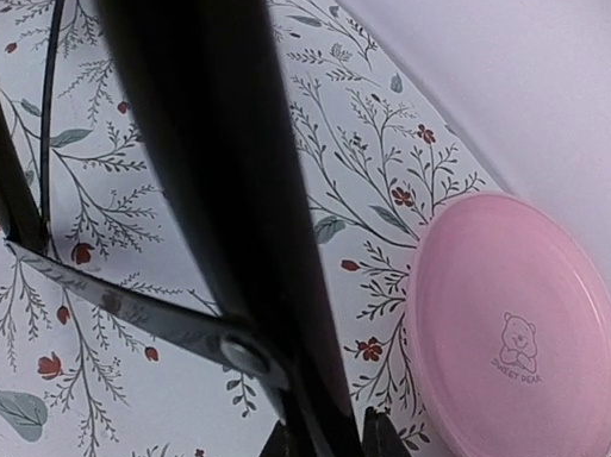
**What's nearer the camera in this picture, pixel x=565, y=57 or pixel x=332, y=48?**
Pixel x=565, y=57.

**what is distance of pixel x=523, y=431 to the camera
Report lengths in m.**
0.194 m.

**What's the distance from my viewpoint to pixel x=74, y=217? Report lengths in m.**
0.181 m.

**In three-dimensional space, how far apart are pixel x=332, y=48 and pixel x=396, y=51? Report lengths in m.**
0.077 m.

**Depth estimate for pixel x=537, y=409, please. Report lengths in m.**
0.204 m.

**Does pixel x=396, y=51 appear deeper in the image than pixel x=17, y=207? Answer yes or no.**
Yes.

